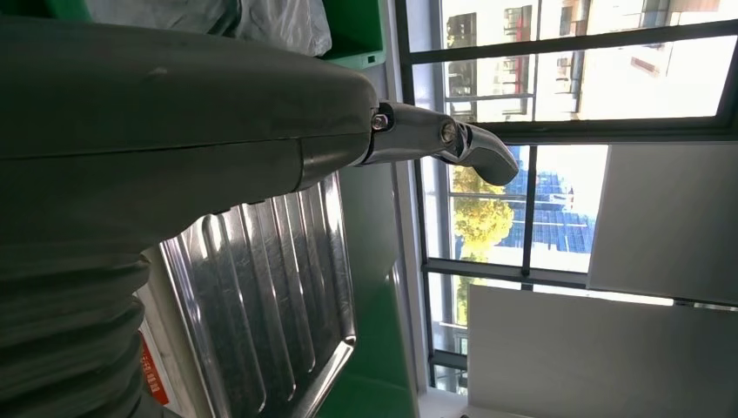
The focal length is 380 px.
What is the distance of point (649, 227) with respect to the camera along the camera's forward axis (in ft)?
8.341

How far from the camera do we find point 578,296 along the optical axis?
296.6cm

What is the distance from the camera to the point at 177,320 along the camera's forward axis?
242mm

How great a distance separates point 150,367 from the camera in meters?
0.235

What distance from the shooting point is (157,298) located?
231mm

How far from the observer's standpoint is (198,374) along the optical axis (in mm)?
257

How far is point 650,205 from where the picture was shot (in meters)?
2.498
